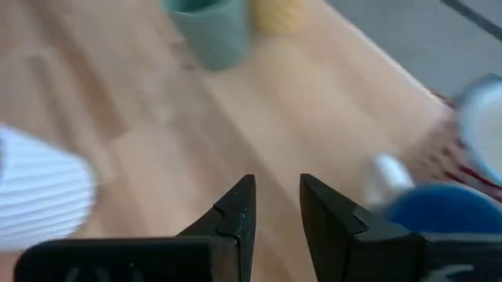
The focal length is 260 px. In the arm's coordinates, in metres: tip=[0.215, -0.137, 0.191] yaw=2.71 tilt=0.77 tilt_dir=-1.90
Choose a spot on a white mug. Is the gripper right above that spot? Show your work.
White mug: pixel (482, 124)
Spot straight below the gripper: (282, 226)
Gap right in the picture ~ 0.134 m
Gap up in the picture ~ 0.049 m
Picture right, in the arm's axes = (cos(yaw), sin(yaw)) = (cos(2.71), sin(2.71)) = (-0.908, 0.418)
Picture up, in the arm's axes = (-sin(yaw), cos(yaw)) = (-0.418, -0.908)
Move = gap right * picture right + gap up * picture up = 0.134 * (-0.908, 0.418) + 0.049 * (-0.418, -0.908) = (-0.142, 0.012) m
Target = tip + move = (0.215, -0.137) + (-0.142, 0.012) = (0.073, -0.125) m
Length of the move = sqrt((-0.142)**2 + 0.012**2) = 0.143 m
Lined up (within 0.02 m)? 0.143 >= 0.02, so no
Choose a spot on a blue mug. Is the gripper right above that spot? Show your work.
Blue mug: pixel (439, 215)
Spot straight below the gripper: (282, 226)
Gap right in the picture ~ 0.100 m
Gap up in the picture ~ -0.007 m (as if seen from straight overhead; perspective puts the point's pixel above the landing spot)
Picture right, in the arm's axes = (cos(yaw), sin(yaw)) = (cos(2.71), sin(2.71)) = (-0.908, 0.418)
Picture up, in the arm's axes = (-sin(yaw), cos(yaw)) = (-0.418, -0.908)
Move = gap right * picture right + gap up * picture up = 0.100 * (-0.908, 0.418) + (-0.007) * (-0.418, -0.908) = (-0.088, 0.048) m
Target = tip + move = (0.215, -0.137) + (-0.088, 0.048) = (0.127, -0.089) m
Length of the move = sqrt((-0.088)**2 + 0.048**2) = 0.100 m
Lined up (within 0.02 m)? 0.100 >= 0.02, so no
